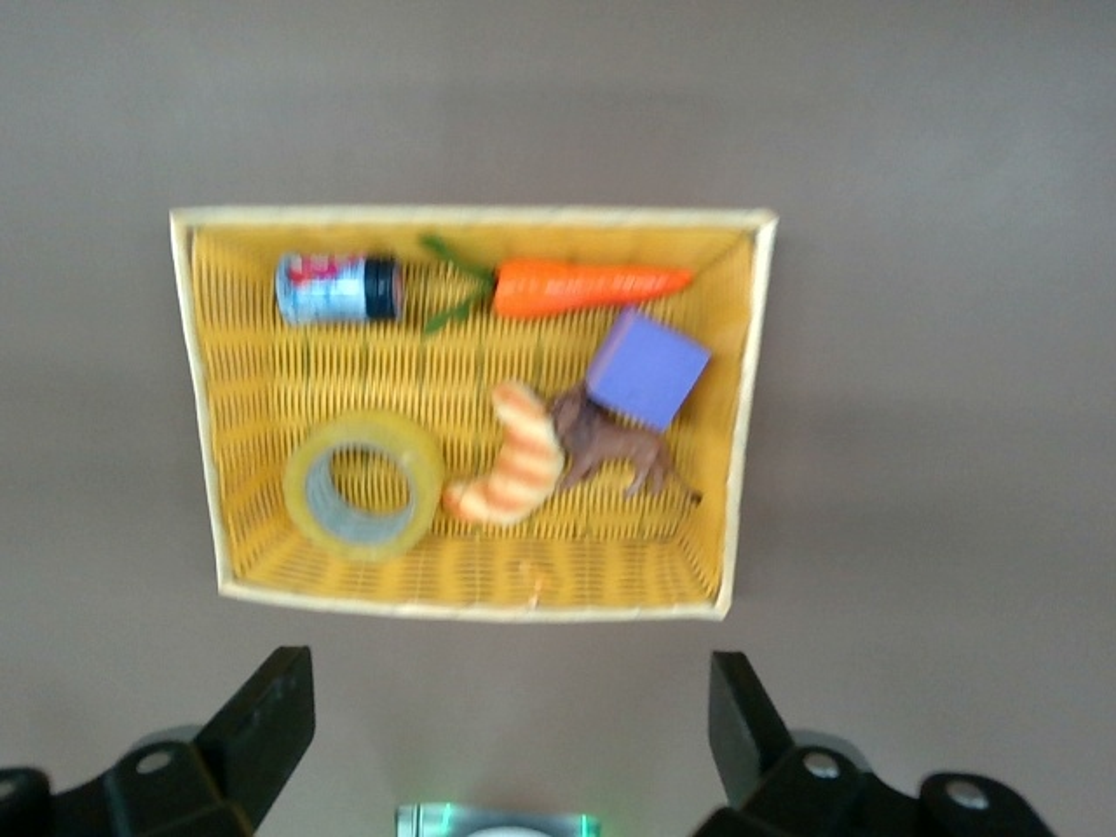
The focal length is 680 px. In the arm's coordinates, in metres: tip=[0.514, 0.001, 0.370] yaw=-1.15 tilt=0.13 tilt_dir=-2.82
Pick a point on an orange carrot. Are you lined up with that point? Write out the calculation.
Orange carrot: at (532, 286)
Where the gripper would land: (549, 381)
Error right in the image: about -0.009 m
Error up in the image: about 0.074 m
Image right, in the arm's axes = (cos(yaw), sin(yaw)) = (cos(-1.15), sin(-1.15)) = (0.408, -0.913)
Image up, in the arm's axes = (-sin(yaw), cos(yaw)) = (0.913, 0.408)
Move = error right * image right + error up * image up = -0.009 * (0.408, -0.913) + 0.074 * (0.913, 0.408) = (0.064, 0.038) m
Goal = tip + move = (0.514, 0.001) + (0.064, 0.038) = (0.578, 0.039) m
Distance to move = sqrt(0.064^2 + 0.038^2) = 0.074 m
Lined up (within 0.02 m)? 0.074 >= 0.02, so no
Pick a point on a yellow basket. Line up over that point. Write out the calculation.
Yellow basket: at (598, 553)
Where the gripper would land: (549, 381)
Error right in the image: about 0.038 m
Error up in the image: about -0.138 m
Image right, in the arm's axes = (cos(yaw), sin(yaw)) = (cos(-1.15), sin(-1.15)) = (0.408, -0.913)
Image up, in the arm's axes = (-sin(yaw), cos(yaw)) = (0.913, 0.408)
Move = error right * image right + error up * image up = 0.038 * (0.408, -0.913) + (-0.138) * (0.913, 0.408) = (-0.110, -0.091) m
Goal = tip + move = (0.514, 0.001) + (-0.110, -0.091) = (0.404, -0.090) m
Distance to move = sqrt((-0.110)^2 + (-0.091)^2) = 0.143 m
Lined up to begin with (within 0.02 m)? 0.143 >= 0.02, so no
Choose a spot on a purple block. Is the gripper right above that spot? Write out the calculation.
Purple block: at (646, 370)
Where the gripper would land: (549, 381)
Error right in the image: about 0.067 m
Error up in the image: about 0.018 m
Image right, in the arm's axes = (cos(yaw), sin(yaw)) = (cos(-1.15), sin(-1.15)) = (0.408, -0.913)
Image up, in the arm's axes = (-sin(yaw), cos(yaw)) = (0.913, 0.408)
Move = error right * image right + error up * image up = 0.067 * (0.408, -0.913) + 0.018 * (0.913, 0.408) = (0.044, -0.054) m
Goal = tip + move = (0.514, 0.001) + (0.044, -0.054) = (0.558, -0.053) m
Distance to move = sqrt(0.044^2 + (-0.054)^2) = 0.070 m
Lined up (within 0.02 m)? 0.070 >= 0.02, so no
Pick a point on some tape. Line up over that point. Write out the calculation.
Tape: at (354, 532)
Where the gripper would land: (549, 381)
Error right in the image: about -0.156 m
Error up in the image: about -0.118 m
Image right, in the arm's axes = (cos(yaw), sin(yaw)) = (cos(-1.15), sin(-1.15)) = (0.408, -0.913)
Image up, in the arm's axes = (-sin(yaw), cos(yaw)) = (0.913, 0.408)
Move = error right * image right + error up * image up = -0.156 * (0.408, -0.913) + (-0.118) * (0.913, 0.408) = (-0.171, 0.094) m
Goal = tip + move = (0.514, 0.001) + (-0.171, 0.094) = (0.343, 0.095) m
Distance to move = sqrt((-0.171)^2 + 0.094^2) = 0.195 m
Lined up to begin with (within 0.02 m)? 0.195 >= 0.02, so no
